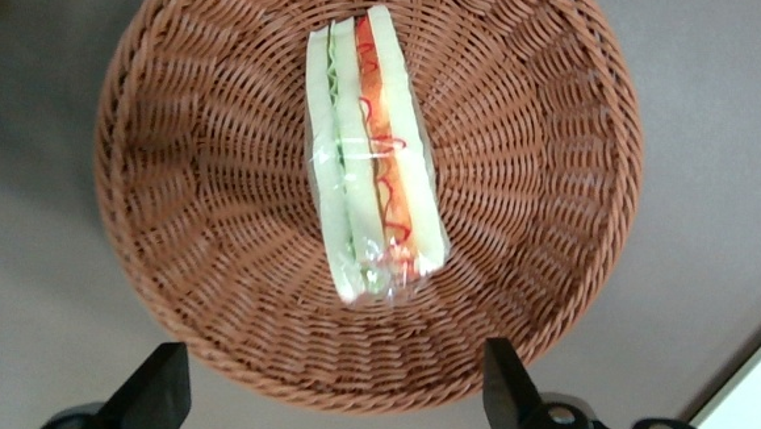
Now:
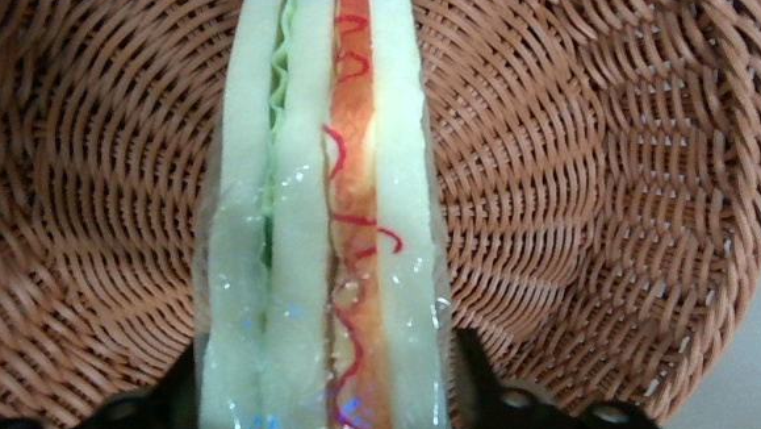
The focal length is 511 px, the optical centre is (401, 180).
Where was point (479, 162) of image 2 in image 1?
[456, 118]
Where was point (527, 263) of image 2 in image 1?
[505, 182]
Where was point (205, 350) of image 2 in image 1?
[319, 207]
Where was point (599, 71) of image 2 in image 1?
[521, 50]
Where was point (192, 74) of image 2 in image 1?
[282, 95]
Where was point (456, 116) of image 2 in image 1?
[437, 92]
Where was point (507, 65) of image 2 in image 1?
[462, 56]
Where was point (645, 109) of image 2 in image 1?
[551, 67]
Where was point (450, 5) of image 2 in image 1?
[421, 29]
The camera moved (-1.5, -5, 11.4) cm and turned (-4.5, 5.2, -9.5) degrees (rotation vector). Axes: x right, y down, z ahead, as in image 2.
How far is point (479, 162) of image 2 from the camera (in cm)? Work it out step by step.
Match in image 1: (456, 118)
Lens distortion: small
Corrected for the turn = (456, 118) rotated by (4.5, -5.2, 9.5) degrees = (423, 84)
Parallax in y = 84 − 162 = -78 px
Pixels from centre = 84 − 180 = -96 px
Depth = (focal length × move down − pixels from centre × move ahead) ÷ parallax = (511 × (-5) − (-96) × 11.4) ÷ (-78) = (-2555 − (-1094.4)) ÷ (-78) = -1460.6 ÷ (-78) = 18.7 cm
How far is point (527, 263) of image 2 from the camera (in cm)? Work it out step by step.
Match in image 1: (505, 182)
Lens distortion: small
Corrected for the turn = (505, 182) rotated by (4.5, -5.2, 9.5) degrees = (459, 155)
Parallax in y = 155 − 263 = -108 px
Pixels from centre = 155 − 180 = -25 px
Depth = (focal length × move down − pixels from centre × move ahead) ÷ parallax = (511 × (-5) − (-25) × 11.4) ÷ (-108) = (-2555 − (-285)) ÷ (-108) = -2270 ÷ (-108) = 21.0 cm
